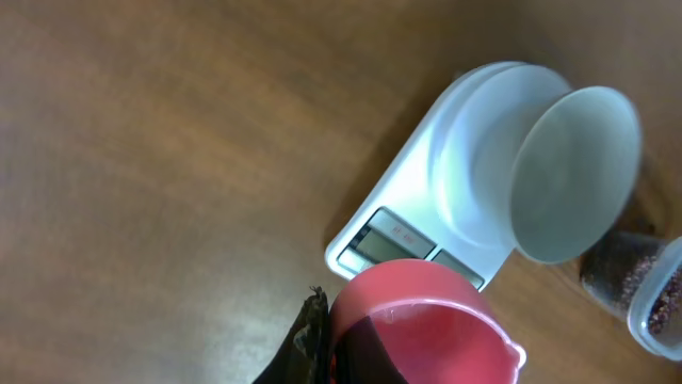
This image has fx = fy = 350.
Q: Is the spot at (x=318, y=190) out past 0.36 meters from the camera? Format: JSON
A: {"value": false}
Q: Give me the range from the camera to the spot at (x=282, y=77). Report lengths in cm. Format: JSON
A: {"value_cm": 22.6}
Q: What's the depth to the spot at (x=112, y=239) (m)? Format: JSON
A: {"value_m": 0.215}
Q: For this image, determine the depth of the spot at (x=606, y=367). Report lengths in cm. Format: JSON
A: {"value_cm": 49.1}
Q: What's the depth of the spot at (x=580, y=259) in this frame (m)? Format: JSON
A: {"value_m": 0.396}
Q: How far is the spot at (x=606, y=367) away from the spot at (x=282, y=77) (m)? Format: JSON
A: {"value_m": 0.593}
